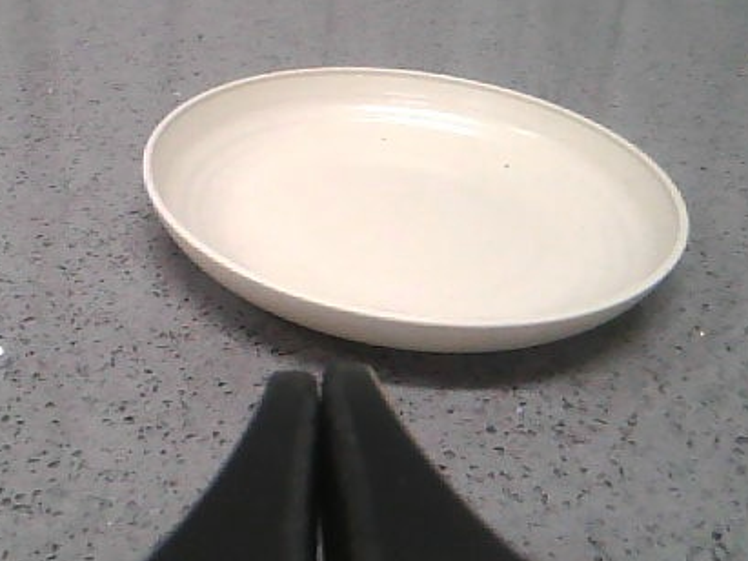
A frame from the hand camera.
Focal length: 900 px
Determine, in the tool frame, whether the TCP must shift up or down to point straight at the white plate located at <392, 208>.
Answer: down
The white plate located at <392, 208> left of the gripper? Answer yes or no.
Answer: no
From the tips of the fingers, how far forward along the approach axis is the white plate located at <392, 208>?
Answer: about 22.5 centimetres
